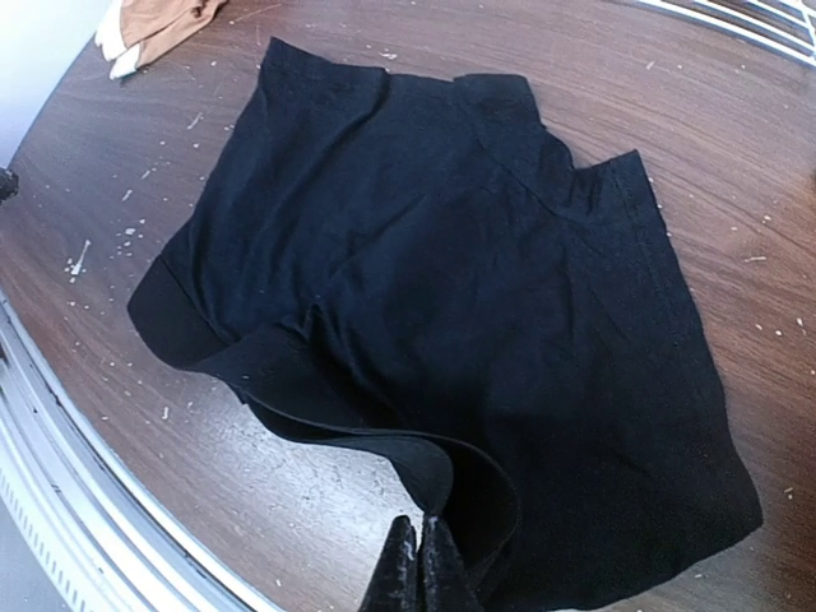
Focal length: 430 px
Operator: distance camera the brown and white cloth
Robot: Approx. 31.8 cm.
